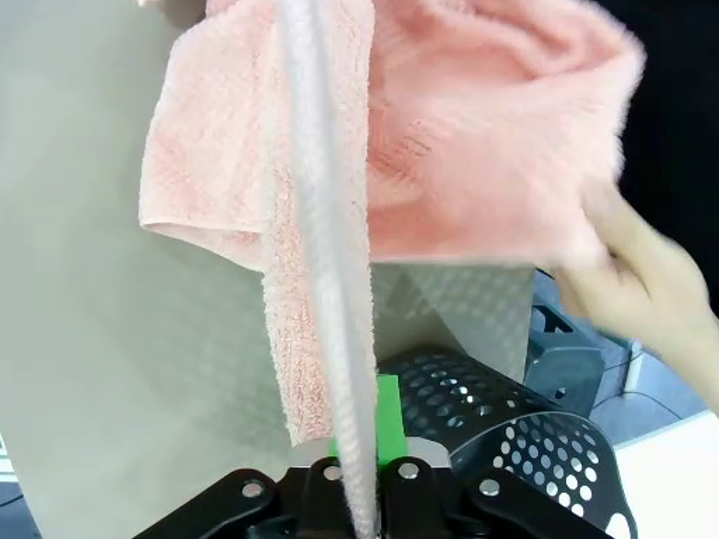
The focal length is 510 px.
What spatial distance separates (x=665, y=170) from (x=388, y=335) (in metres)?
0.314

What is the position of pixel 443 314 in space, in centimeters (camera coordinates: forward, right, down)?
(52.7, 8.8, 4.7)

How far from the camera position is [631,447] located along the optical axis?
69.3 centimetres

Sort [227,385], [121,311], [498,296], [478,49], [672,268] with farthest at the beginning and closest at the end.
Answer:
[498,296] → [227,385] → [121,311] → [478,49] → [672,268]

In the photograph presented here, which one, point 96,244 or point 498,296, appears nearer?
point 96,244

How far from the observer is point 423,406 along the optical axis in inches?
15.86

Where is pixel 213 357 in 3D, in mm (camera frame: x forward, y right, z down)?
(472, -141, 85)

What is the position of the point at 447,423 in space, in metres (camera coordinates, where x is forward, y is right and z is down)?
(0.366, 0.067, 0.116)

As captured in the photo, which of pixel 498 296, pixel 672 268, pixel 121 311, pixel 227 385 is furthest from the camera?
pixel 498 296

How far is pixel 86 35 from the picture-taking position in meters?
0.366

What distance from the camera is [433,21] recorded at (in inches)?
14.33

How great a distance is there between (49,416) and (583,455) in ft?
1.735

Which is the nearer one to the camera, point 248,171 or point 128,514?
point 248,171

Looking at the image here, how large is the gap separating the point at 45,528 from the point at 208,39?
22.11 inches

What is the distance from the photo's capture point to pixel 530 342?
122.4 centimetres

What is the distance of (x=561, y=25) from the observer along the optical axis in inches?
12.66

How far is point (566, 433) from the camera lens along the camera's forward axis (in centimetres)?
42.9

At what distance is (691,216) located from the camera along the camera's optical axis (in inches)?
14.60

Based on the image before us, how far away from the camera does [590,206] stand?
0.279 metres

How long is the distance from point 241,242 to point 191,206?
6.0cm

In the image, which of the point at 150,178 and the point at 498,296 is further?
the point at 498,296

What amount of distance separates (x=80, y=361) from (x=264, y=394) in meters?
0.188

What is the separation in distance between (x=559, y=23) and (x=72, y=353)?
51.0cm
